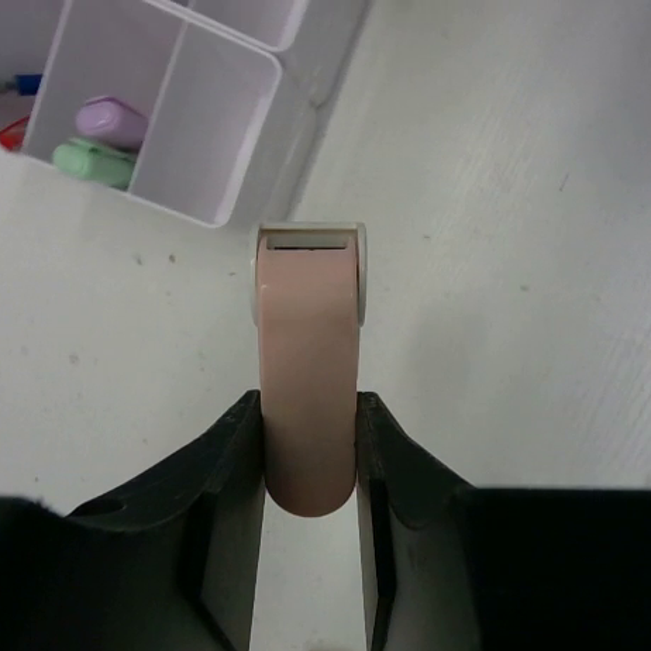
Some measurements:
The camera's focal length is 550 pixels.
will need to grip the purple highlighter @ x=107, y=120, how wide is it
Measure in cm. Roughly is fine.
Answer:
Approximately 2 cm.
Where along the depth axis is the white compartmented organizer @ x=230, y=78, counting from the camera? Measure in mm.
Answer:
Approximately 319 mm.
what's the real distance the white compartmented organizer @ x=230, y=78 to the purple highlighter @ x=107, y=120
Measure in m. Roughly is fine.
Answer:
Approximately 0.09 m.
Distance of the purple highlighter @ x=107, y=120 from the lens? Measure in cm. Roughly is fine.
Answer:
Approximately 26 cm.
